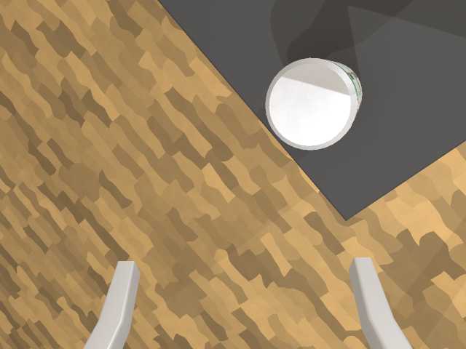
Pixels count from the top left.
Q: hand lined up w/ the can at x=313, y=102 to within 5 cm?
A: no
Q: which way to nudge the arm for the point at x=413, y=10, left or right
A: Right, I think.
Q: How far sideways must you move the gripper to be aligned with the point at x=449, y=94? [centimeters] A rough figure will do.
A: It's 19 cm to the right.
